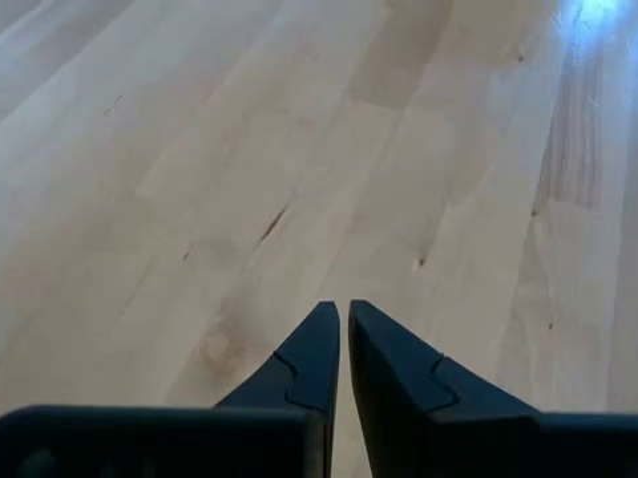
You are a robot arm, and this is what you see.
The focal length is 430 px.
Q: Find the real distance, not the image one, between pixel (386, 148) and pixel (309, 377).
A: around 24.7cm
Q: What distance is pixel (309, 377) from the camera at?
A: around 6.5cm
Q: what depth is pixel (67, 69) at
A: around 34.6cm
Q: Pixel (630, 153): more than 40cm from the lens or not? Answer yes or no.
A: no
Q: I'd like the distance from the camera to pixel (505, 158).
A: around 28.7cm
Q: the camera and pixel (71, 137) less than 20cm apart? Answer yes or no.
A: no
